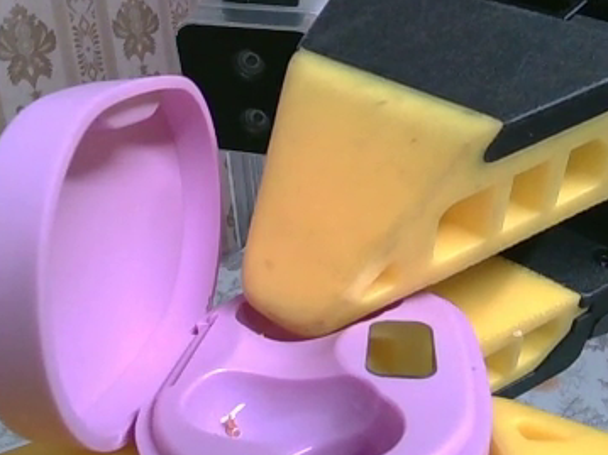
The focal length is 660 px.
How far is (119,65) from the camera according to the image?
2.262 ft

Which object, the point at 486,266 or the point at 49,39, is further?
the point at 49,39

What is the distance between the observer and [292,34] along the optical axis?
0.536ft

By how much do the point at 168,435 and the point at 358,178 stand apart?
40mm

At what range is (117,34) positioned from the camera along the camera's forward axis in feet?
2.23

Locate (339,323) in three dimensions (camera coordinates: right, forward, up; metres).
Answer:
(0.005, 0.091, -0.013)

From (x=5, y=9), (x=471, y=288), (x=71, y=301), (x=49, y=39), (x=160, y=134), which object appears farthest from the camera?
(x=49, y=39)

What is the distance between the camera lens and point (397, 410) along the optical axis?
0.236 ft

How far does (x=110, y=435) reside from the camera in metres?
0.07

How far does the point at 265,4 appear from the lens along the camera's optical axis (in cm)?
17.2

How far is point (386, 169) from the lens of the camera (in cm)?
8.7

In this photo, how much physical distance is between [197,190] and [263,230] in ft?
0.05

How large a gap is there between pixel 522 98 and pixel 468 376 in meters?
0.04

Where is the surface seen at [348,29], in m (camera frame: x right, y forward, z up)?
(0.007, 0.103, 0.032)

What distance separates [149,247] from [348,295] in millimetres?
29

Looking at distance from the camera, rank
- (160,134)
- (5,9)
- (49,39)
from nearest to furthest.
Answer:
(160,134) < (5,9) < (49,39)

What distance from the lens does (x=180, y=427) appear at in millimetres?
71

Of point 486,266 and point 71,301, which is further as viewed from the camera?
point 486,266

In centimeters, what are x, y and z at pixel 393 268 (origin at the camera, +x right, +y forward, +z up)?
(1.2, 9.0, -0.5)

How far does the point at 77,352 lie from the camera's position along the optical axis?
0.07 metres

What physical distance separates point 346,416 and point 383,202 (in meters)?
0.03

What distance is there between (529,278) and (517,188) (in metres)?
0.04
